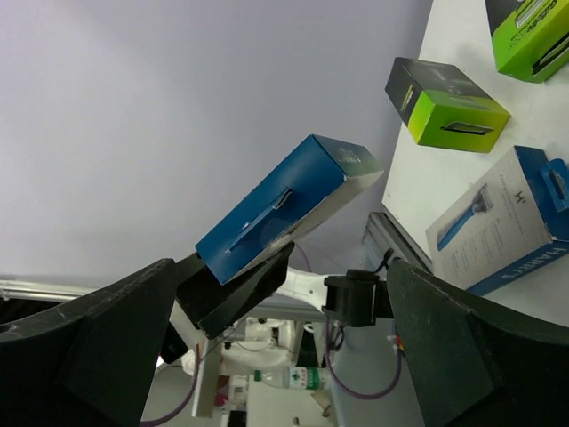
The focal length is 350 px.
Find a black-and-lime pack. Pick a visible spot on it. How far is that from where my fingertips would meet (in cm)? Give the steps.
Where the fingertips would meet: pixel (275, 256), depth ≈ 14.9 cm
Black-and-lime pack: pixel (447, 113), depth ≈ 41.0 cm
Forward = object depth − fingertip depth = 41.0 − 14.9 = 26.1 cm
Right of the fingertips ≈ 19.7 cm
Down from the fingertips ≈ -13.5 cm
Distance = √(forward² + right² + down²) = √(26.1² + 19.7² + (-13.5)²) = 35.4 cm
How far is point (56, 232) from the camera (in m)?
0.816
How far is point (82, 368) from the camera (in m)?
0.081
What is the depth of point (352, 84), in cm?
72.7
